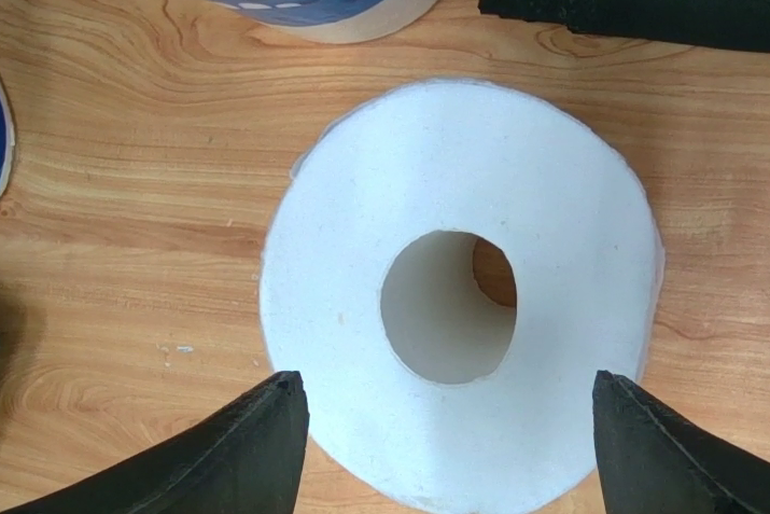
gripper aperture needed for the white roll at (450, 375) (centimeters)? 10.2 centimeters.
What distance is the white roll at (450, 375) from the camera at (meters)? 0.184 meters.
